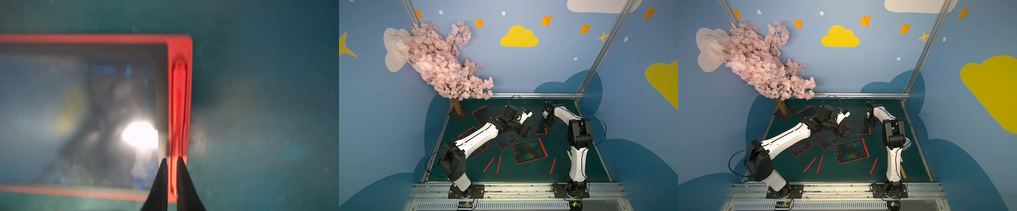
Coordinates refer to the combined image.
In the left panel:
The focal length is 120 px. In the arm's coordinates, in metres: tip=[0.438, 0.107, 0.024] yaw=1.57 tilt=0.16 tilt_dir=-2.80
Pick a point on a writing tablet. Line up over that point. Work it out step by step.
Writing tablet: at (88, 39)
Going straight down, the gripper lands at: (175, 161)
Error right in the image ≈ -0.060 m
Error up in the image ≈ 0.089 m
Image right, in the arm's axes = (cos(yaw), sin(yaw)) = (cos(1.57), sin(1.57)) = (0.001, 1.000)
Image up, in the arm's axes = (-sin(yaw), cos(yaw)) = (-1.000, 0.001)
Move = error right * image right + error up * image up = -0.060 * (0.001, 1.000) + 0.089 * (-1.000, 0.001) = (-0.089, -0.060) m
Goal = tip + move = (0.438, 0.107) + (-0.089, -0.060) = (0.349, 0.047) m
Distance to move = sqrt((-0.089)^2 + (-0.060)^2) = 0.107 m
Already lined up (within 0.02 m)? 0.107 >= 0.02, so no
